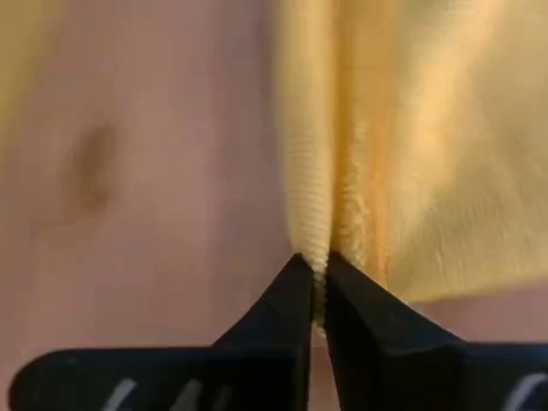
Is it point <514, 257> or point <343, 321> that's farther from the camera?

point <514, 257>

I need the actual distance from point <359, 249> to point <343, 321>, not the on-screen one. I need it in millimeters.

~29mm

distance from camera to point <57, 249> (millimeters)?

~123mm

